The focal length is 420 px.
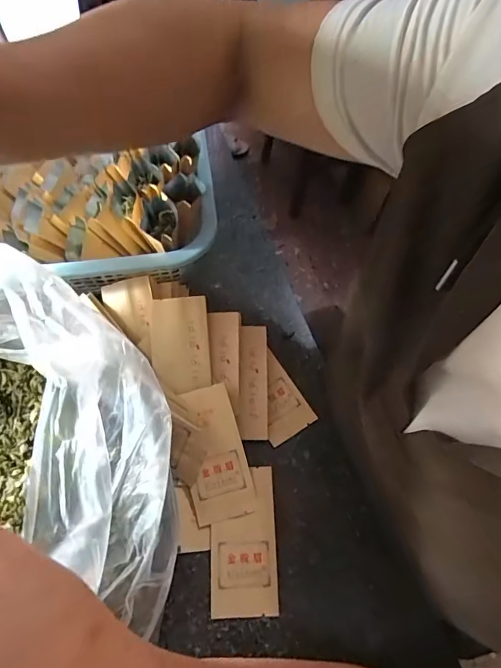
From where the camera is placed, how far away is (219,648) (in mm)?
314

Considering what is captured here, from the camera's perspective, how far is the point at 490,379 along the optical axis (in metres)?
0.212

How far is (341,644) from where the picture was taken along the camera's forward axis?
31.3 cm

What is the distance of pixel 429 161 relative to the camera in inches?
9.16

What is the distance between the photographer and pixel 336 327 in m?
0.500

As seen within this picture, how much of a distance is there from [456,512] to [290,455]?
16.0 cm

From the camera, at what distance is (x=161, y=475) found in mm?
244

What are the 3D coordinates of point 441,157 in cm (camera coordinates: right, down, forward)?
(10.4, -9.7, 22.9)

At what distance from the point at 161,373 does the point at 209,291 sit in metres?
0.129

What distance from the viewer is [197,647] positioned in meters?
0.313

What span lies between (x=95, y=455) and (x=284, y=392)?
0.214 meters

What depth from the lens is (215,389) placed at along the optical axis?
0.364 m

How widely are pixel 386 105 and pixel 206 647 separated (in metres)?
0.392

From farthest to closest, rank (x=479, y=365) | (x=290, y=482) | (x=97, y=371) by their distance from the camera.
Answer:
(x=290, y=482), (x=97, y=371), (x=479, y=365)

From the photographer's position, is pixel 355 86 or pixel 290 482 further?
pixel 290 482

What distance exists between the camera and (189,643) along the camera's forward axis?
0.313 m

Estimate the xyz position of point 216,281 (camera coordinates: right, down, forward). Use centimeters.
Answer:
(-3.8, -5.9, 47.1)

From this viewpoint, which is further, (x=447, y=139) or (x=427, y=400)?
(x=427, y=400)

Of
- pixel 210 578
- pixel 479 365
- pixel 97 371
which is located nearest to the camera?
pixel 479 365

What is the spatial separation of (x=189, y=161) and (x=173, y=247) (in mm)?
93

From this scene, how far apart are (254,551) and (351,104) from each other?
333mm

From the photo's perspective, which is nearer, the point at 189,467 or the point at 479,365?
the point at 479,365

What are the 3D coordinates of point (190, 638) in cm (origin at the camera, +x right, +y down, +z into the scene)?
(-4.5, 22.8, 31.4)
